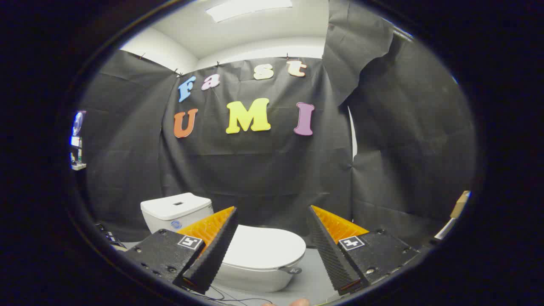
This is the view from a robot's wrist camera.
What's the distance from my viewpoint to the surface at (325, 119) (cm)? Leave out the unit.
87.0
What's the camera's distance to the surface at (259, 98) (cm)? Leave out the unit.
91.8
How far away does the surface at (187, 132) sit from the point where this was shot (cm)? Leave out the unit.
95.0
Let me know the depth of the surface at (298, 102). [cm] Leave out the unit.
89.6
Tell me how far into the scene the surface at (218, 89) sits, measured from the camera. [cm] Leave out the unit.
94.1
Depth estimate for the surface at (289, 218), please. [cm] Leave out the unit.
84.9
